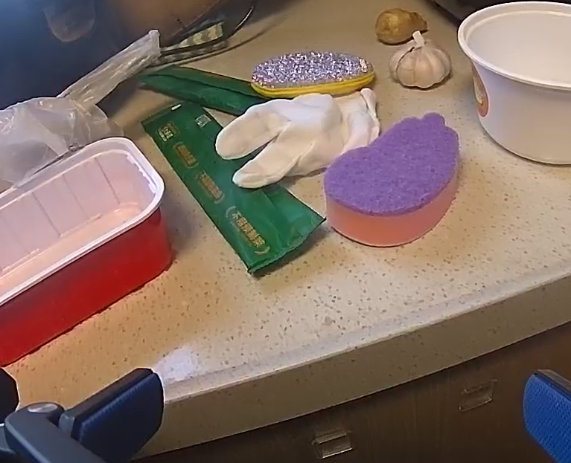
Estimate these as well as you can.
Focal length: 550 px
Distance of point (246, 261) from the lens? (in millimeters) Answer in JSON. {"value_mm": 335}
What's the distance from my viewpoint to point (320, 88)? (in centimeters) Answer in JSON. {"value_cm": 44.0}
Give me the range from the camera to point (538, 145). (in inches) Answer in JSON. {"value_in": 13.8}
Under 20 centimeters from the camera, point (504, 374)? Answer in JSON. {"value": false}
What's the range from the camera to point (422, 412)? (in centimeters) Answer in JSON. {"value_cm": 36.2}
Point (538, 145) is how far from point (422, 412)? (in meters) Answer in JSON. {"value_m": 0.203}
